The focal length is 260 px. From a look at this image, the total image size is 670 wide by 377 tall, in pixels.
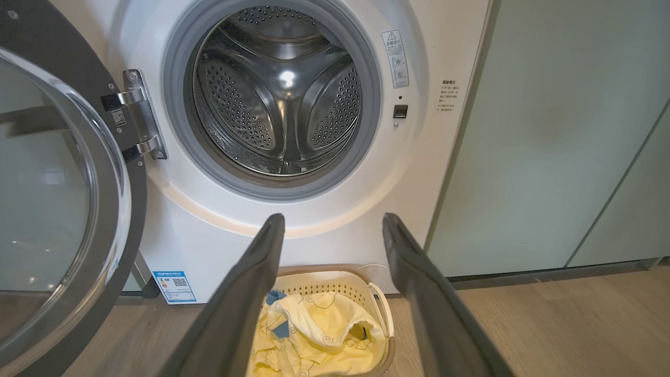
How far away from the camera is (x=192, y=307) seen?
62.9cm

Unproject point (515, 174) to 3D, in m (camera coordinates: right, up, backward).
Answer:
(0.337, 0.016, -0.467)

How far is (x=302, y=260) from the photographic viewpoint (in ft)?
1.782

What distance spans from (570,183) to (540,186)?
0.068 metres

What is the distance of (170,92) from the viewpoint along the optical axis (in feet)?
1.183

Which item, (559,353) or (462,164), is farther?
(559,353)

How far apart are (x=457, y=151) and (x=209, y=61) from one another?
0.414m

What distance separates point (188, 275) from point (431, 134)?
1.856 feet

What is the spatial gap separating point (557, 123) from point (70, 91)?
63.7 cm

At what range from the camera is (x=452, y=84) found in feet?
1.205

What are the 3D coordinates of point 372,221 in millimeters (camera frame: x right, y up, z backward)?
(75, -76, -496)

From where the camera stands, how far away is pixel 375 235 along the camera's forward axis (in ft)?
1.699

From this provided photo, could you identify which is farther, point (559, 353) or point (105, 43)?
point (559, 353)

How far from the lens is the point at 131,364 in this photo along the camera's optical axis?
51.6 centimetres

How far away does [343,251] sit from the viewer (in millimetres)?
534

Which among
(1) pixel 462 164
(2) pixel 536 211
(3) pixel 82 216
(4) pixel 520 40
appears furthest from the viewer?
(2) pixel 536 211

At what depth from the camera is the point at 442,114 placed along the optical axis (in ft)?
1.282
